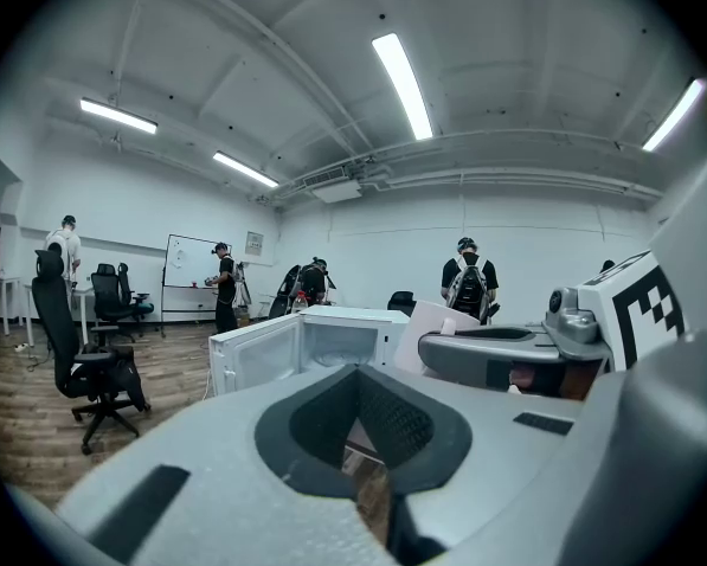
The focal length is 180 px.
So how much further back is the spot at pixel [229, 199] than the spot at pixel [262, 137], then (m)? Round it.
Answer: Approximately 1.0m
How far would I have to move to get from the spot at pixel [229, 199] to the spot at pixel [364, 297] in a straight line (m)? Round it.
Answer: Approximately 3.7m
Give me the range from the camera to the spot at pixel [364, 297]. (Unit: m) Round it.
Answer: Approximately 3.4m
